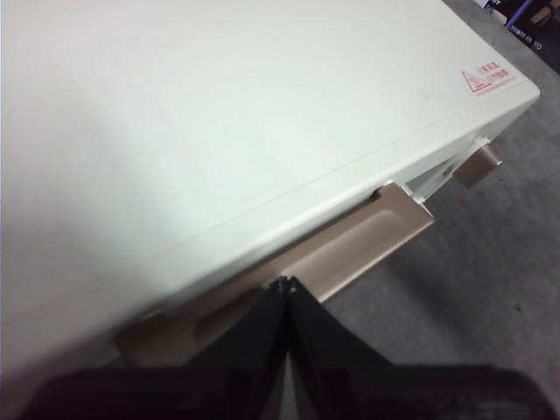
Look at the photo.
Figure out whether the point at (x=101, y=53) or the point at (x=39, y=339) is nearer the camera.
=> the point at (x=39, y=339)
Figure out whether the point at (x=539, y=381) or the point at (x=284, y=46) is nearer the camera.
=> the point at (x=284, y=46)
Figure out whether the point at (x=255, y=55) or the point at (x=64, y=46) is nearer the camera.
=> the point at (x=64, y=46)
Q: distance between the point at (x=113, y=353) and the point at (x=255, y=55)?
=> approximately 5.6 inches
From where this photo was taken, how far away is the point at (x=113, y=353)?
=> approximately 5.2 inches
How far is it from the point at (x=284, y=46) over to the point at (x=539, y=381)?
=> approximately 15.5 inches
